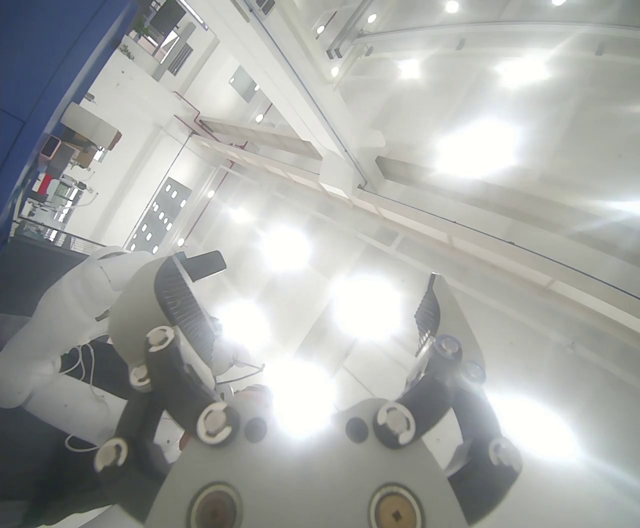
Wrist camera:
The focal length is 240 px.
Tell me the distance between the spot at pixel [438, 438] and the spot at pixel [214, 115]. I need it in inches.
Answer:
Just about 406.6 in.
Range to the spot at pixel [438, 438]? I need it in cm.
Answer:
Roughly 388.4 cm from the viewpoint.
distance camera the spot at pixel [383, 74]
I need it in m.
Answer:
The camera is 4.697 m from the spot at pixel [383, 74].
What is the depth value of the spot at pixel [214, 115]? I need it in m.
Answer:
That's 7.776 m.
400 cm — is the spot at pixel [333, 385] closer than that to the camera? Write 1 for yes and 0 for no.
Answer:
0
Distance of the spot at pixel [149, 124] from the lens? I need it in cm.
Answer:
692.2 cm from the camera.
